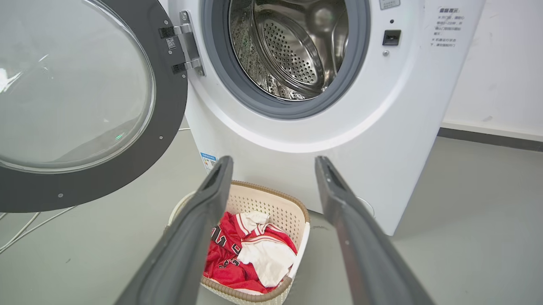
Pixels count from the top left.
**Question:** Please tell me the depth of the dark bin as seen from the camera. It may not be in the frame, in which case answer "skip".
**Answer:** skip

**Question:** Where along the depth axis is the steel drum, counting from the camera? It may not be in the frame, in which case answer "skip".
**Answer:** I'd say 30.1 in.

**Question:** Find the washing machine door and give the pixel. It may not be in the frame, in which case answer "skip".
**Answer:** (76, 97)

